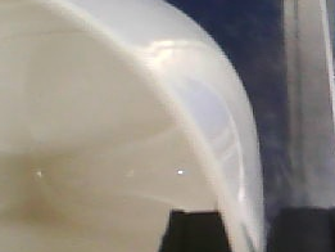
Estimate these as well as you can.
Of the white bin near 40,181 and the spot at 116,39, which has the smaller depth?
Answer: The spot at 116,39
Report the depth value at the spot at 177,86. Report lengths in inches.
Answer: 4.0 inches
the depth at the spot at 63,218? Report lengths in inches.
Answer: 7.5 inches
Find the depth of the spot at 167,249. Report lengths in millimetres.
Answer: 101 millimetres
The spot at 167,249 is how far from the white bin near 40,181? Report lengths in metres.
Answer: 0.098 metres
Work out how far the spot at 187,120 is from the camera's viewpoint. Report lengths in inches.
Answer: 3.8 inches
